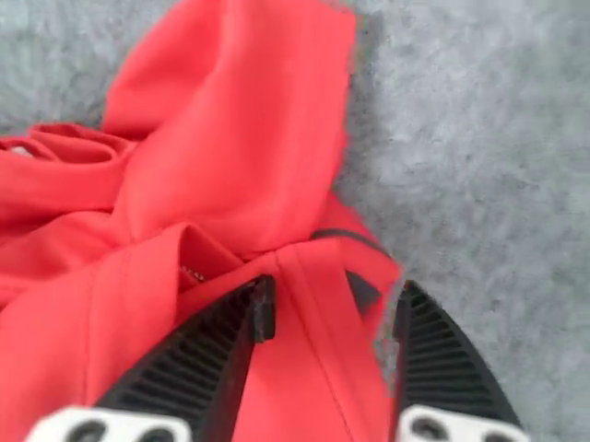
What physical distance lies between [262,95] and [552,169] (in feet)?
0.378

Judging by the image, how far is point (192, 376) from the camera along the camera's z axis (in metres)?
0.089

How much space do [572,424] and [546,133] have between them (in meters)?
0.141

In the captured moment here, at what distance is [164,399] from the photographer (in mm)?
82

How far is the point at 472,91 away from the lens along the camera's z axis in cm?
15.2

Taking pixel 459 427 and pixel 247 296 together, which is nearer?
pixel 459 427

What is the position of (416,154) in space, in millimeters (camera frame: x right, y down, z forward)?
(42, -26, 158)

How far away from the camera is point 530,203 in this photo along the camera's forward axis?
0.541ft

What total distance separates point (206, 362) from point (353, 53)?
0.112 meters

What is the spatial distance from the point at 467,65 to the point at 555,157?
5.0 cm

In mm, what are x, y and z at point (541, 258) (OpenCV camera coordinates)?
(98, 15, 172)

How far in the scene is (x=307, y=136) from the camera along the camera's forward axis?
0.434 feet

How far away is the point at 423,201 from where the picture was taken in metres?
0.163

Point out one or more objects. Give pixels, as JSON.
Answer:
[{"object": "red shirt", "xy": [184, 175]}]

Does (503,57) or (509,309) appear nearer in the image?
(503,57)

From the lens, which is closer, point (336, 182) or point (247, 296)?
point (247, 296)

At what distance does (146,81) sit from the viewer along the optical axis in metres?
0.131

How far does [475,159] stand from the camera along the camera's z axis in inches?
6.26
